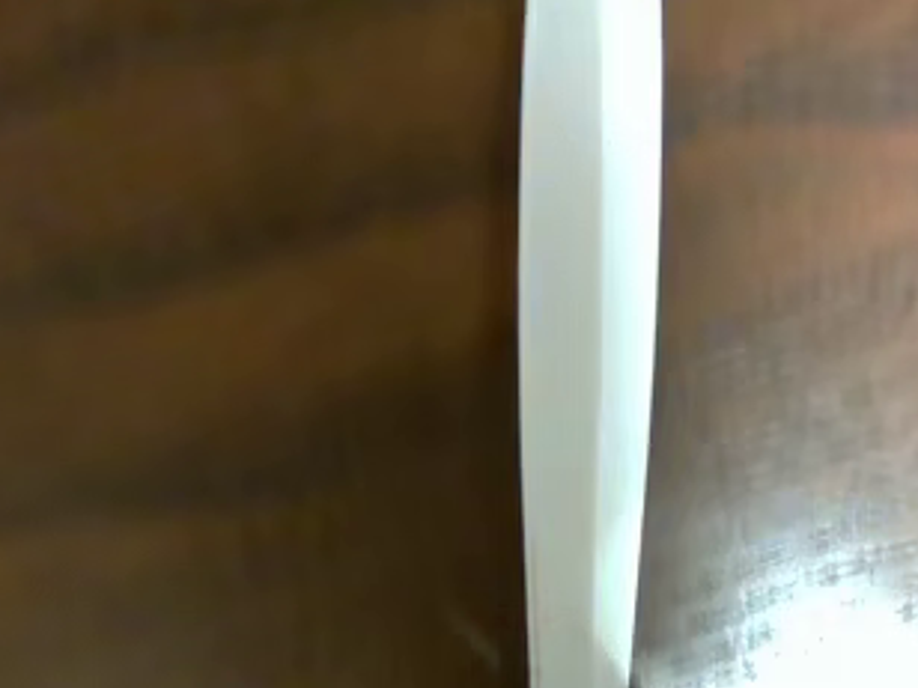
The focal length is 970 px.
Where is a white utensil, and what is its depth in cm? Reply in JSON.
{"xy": [591, 64], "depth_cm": 7.8}
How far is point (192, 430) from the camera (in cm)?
8.4
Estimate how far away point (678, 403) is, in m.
0.087
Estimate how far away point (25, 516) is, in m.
0.085
